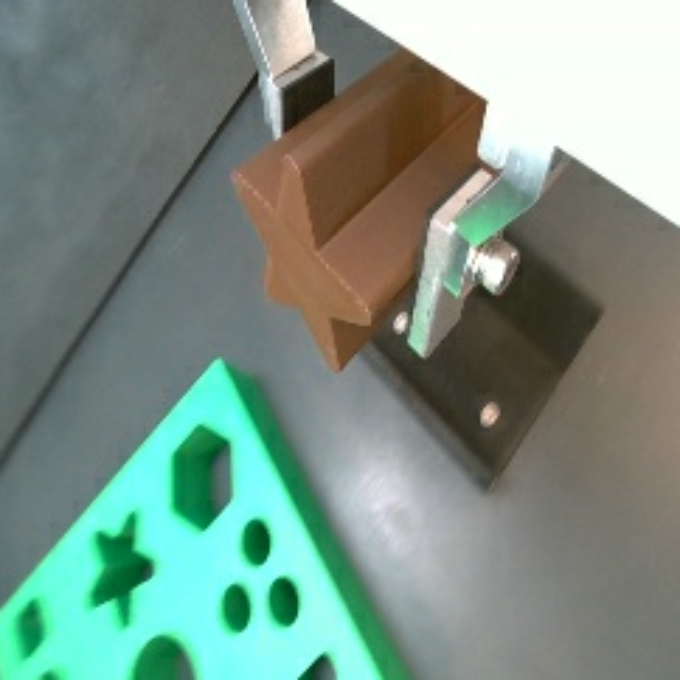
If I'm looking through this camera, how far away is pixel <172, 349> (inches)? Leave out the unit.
14.9
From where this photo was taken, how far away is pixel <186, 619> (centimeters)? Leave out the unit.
27.4
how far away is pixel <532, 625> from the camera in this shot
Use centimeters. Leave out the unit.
26.4
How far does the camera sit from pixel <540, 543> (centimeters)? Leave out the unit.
27.1
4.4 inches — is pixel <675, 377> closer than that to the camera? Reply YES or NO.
NO
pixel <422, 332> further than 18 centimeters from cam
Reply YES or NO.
NO
